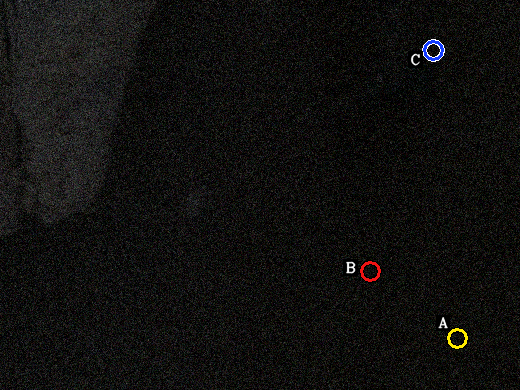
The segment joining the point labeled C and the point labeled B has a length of 8.7 inches.
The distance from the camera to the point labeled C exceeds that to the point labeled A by 7.3 inches.
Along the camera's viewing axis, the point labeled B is 19.0 inches out.
